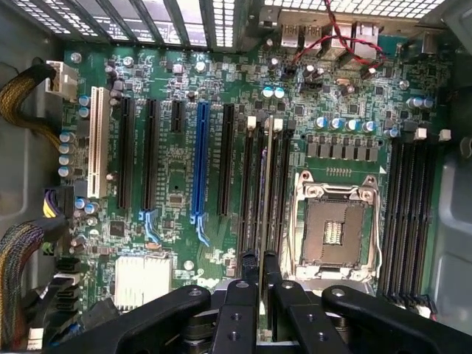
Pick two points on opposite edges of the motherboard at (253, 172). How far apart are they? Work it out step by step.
True span ≈ 29.3 cm
Edges: (62, 177), (414, 168)
Apparent span = √((414 − 62)² + (177 − 168)²) = 352 px
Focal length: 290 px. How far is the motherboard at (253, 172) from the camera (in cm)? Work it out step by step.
Depth = focal length × true span / apparent span = 290 × 29.3 / 352 = 24.1 cm
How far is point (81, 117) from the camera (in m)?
0.231
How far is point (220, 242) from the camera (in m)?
0.246
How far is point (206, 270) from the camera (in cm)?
24.7
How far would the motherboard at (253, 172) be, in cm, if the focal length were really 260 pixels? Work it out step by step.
Depth = focal length × true span / apparent span = 260 × 29.3 / 352 = 21.6 cm
